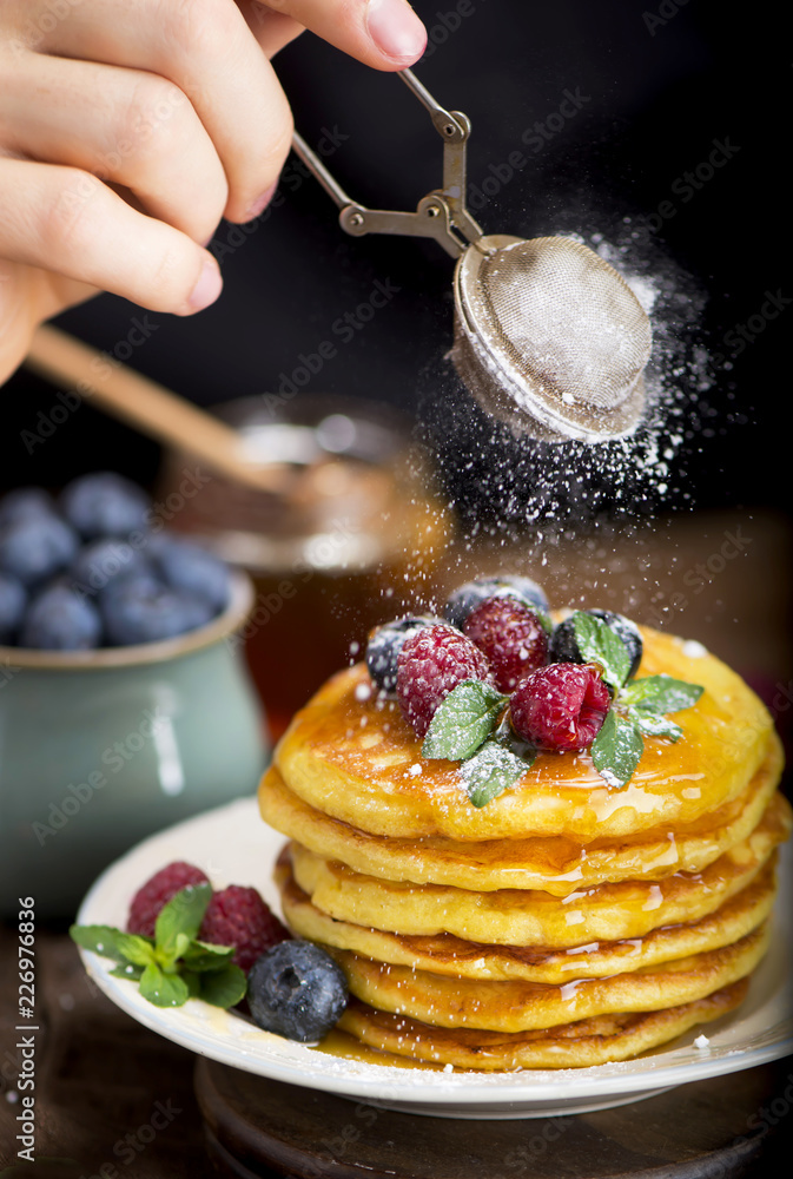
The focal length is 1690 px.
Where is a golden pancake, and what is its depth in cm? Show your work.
Pixel: (528, 853)
Endpoints: (270, 824), (747, 835)
Size in pixels = sqrt((747 - 270)^2 + (835 - 824)^2) = 477 px
Real size ≈ 9.3 cm
Depth = focal length * real size / size in pixels = 1690 * 9.3 / 477 = 32.9 cm
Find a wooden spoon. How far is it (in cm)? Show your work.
Pixel: (145, 404)
Endpoints: (34, 341), (279, 485)
Size in pixels = sqrt((279 - 34)^2 + (485 - 341)^2) = 284 px
Real size ≈ 9.5 cm
Depth = focal length * real size / size in pixels = 1690 * 9.5 / 284 = 56.5 cm
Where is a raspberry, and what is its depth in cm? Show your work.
Pixel: (435, 671)
Endpoints: (403, 715), (461, 634)
Size in pixels = sqrt((461 - 403)^2 + (715 - 634)^2) = 100 px
Real size ≈ 2.0 cm
Depth = focal length * real size / size in pixels = 1690 * 2.0 / 100 = 33.8 cm
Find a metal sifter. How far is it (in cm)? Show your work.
Pixel: (520, 307)
Endpoints: (297, 137), (629, 430)
Size in pixels = sqrt((629 - 297)^2 + (430 - 137)^2) = 443 px
Real size ≈ 8.7 cm
Depth = focal length * real size / size in pixels = 1690 * 8.7 / 443 = 33.2 cm
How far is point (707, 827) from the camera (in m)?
0.338
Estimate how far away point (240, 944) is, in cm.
35.7
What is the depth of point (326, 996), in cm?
33.5
